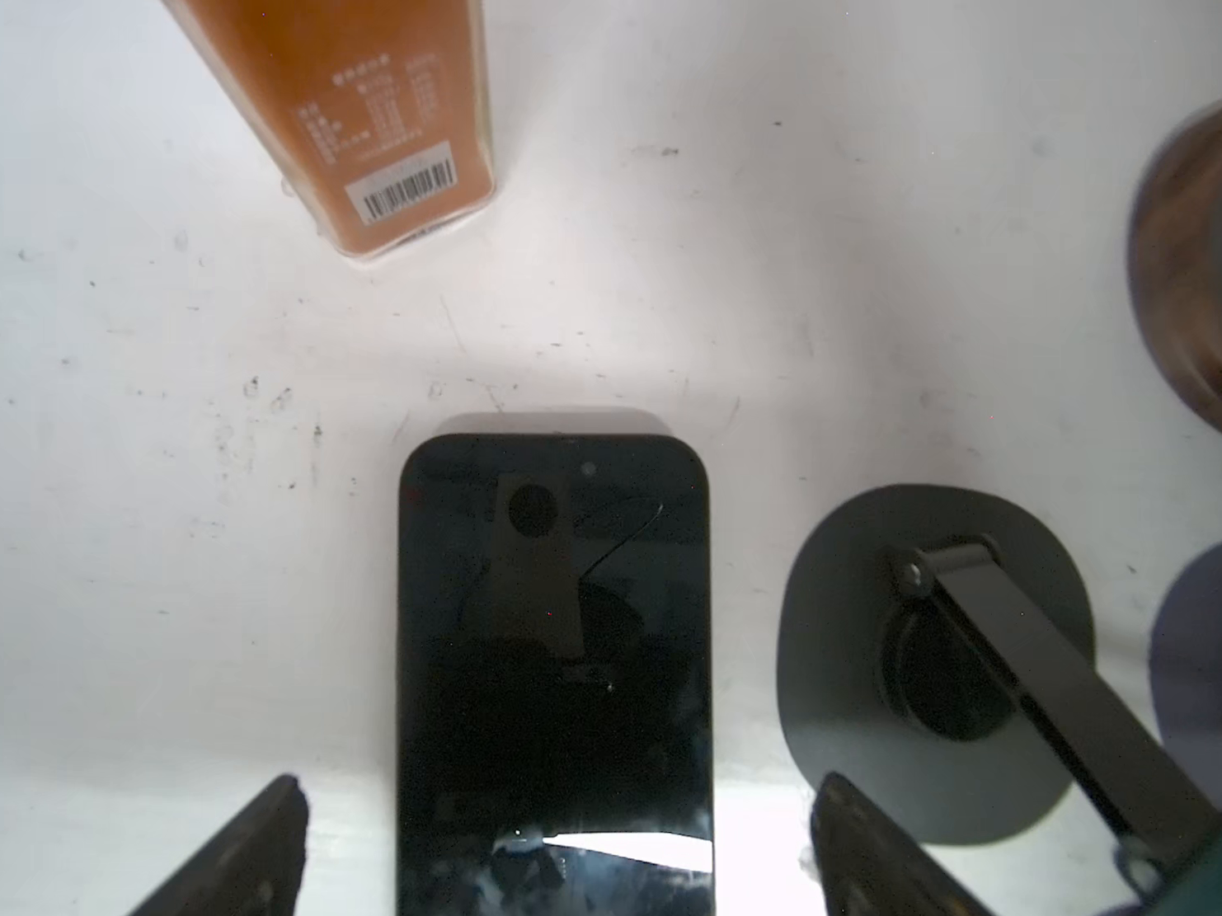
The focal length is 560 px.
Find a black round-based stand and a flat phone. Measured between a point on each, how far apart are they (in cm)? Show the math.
Black round-based stand: at (845, 617), depth ≈ 13.8 cm
Flat phone: at (555, 641), depth ≈ 12.7 cm
Gap in the image plane ≈ 7.2 cm
Depth gap = 13.8 − 12.7 = 1.1 cm
Straight-line distance = √(gap in the image plane² + depth gap²) = √(7.2² + 1.1²) = 7.3 cm
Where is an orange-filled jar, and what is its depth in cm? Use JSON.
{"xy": [367, 104], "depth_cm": 9.1}
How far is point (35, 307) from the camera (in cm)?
13.3
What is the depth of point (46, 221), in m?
0.134
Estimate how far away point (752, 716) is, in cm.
13.6
